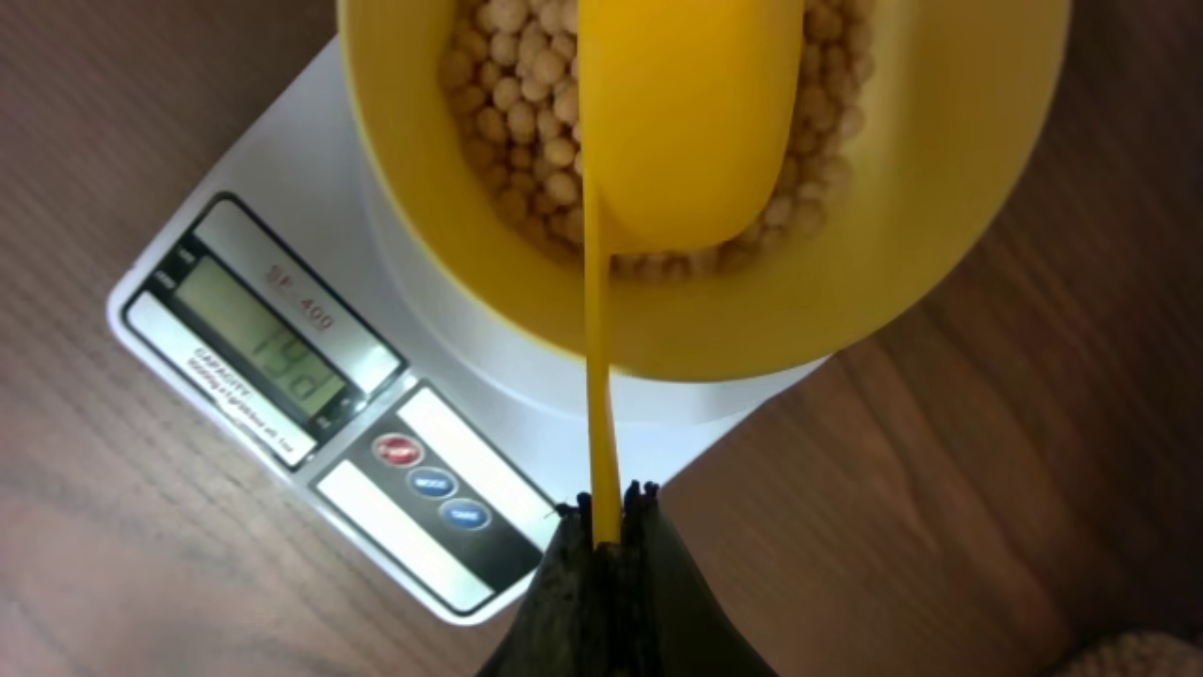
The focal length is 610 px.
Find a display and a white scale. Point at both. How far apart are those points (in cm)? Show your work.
Display: pixel (215, 294), depth ≈ 17.1 cm
White scale: pixel (433, 459), depth ≈ 18.4 cm
Offset in the image plane ≈ 7.6 cm
Depth offset = 18.4 − 17.1 = 1.3 cm
Distance = √(offset in the image plane² + depth offset²) = √(7.6² + 1.3²) = 7.7 cm
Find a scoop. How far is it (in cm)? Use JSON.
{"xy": [711, 115], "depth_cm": 10.0}
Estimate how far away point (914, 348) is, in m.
0.201
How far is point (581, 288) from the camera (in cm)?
13.0
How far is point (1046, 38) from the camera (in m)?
0.100
